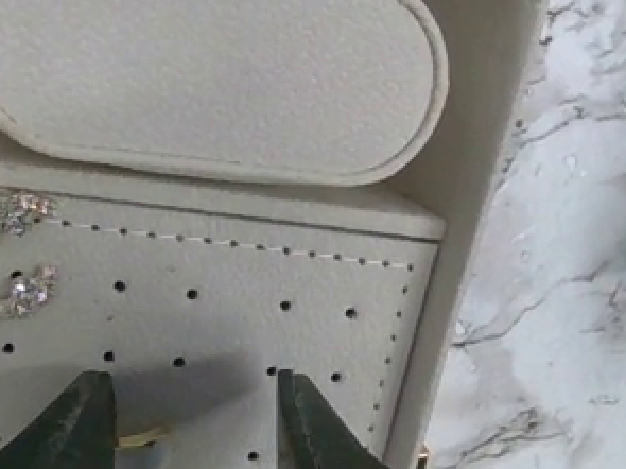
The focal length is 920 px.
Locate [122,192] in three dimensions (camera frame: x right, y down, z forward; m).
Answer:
(-0.029, -0.006, 0.139)

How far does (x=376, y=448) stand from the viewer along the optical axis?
0.168 meters

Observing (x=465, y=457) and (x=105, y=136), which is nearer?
(x=105, y=136)

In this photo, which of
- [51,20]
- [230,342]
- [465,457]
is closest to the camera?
[51,20]

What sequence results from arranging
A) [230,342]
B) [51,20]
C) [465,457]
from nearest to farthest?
[51,20] < [230,342] < [465,457]

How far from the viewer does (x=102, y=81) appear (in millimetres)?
126

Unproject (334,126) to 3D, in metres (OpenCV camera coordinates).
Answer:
(0.003, -0.016, 0.140)

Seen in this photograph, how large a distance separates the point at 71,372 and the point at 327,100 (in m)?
0.060

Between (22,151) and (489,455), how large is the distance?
194 mm

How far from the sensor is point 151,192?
0.140 metres

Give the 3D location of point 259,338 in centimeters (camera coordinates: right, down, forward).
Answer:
(-0.9, 1.8, 15.5)

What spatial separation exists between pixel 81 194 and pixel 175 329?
0.028 m

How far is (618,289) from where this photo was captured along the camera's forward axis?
0.924ft

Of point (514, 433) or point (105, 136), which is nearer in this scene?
point (105, 136)

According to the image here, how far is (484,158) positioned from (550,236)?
0.122 metres

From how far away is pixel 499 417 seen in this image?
28.0 centimetres

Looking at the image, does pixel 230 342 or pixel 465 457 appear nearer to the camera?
pixel 230 342

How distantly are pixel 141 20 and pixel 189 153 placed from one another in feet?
0.066

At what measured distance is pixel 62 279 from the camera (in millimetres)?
142

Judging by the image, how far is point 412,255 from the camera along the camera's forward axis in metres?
0.159

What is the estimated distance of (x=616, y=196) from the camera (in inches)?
10.64

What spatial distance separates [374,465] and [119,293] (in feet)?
0.195

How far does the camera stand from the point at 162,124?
13.1 cm
